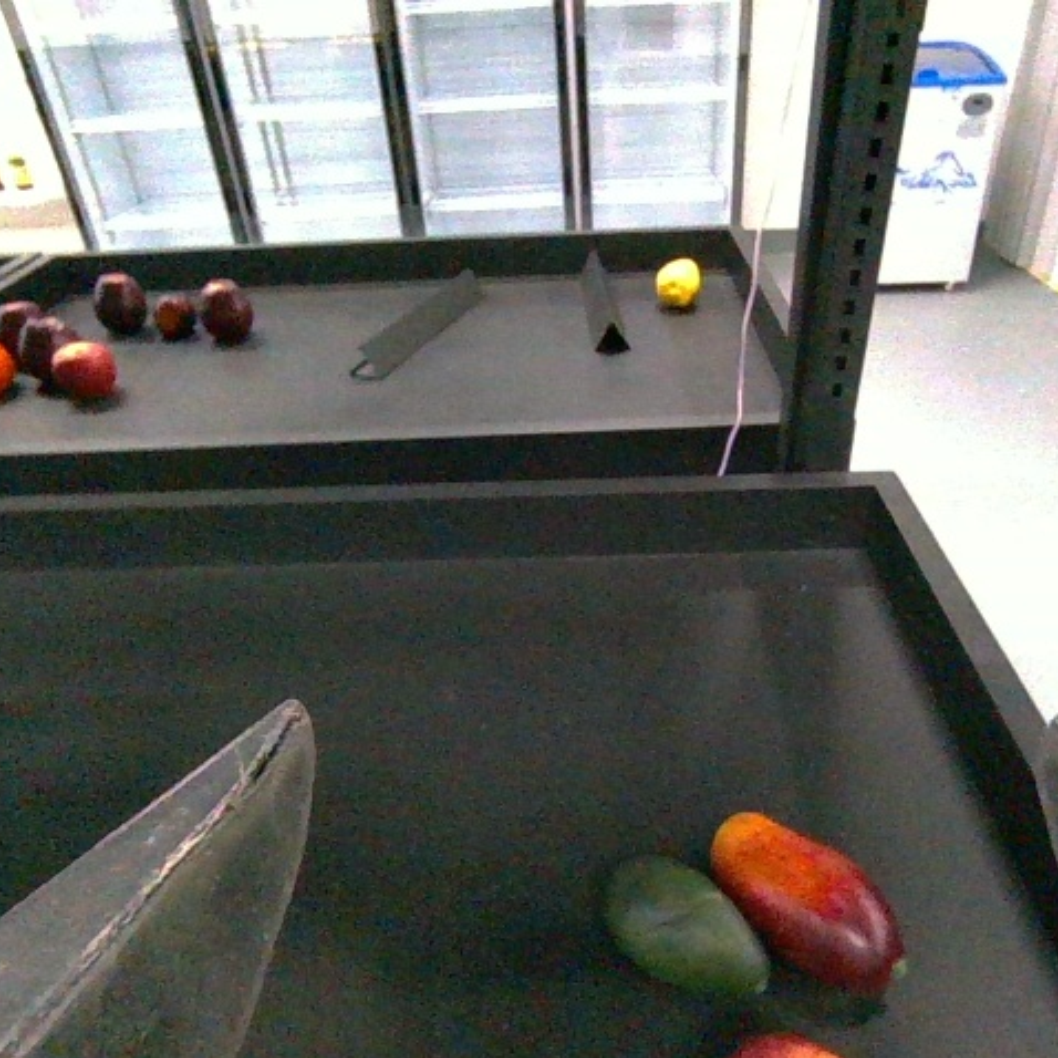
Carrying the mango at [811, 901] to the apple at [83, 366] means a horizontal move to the left in the frame.
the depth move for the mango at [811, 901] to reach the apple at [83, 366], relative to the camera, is farther
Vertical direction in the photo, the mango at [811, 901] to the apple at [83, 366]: up.
